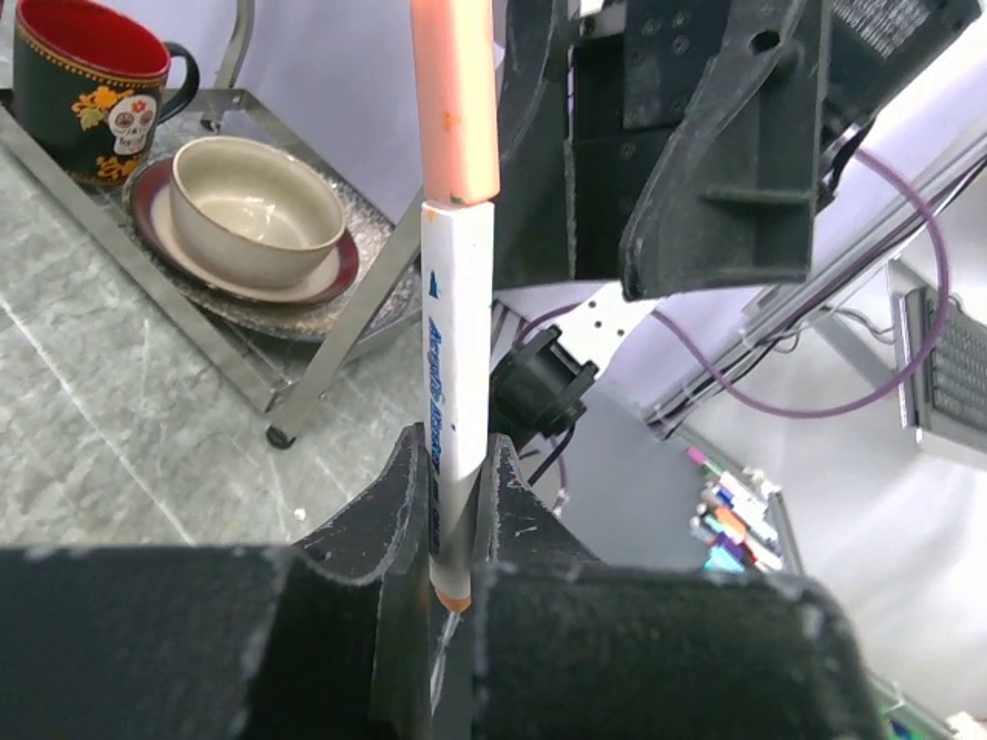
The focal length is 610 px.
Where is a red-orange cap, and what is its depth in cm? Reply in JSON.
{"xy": [457, 93], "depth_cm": 8.6}
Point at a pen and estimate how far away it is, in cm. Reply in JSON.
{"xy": [457, 356], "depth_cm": 10.5}
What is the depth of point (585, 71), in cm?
21.6
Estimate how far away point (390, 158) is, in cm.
78.5
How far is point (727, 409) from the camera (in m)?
1.004
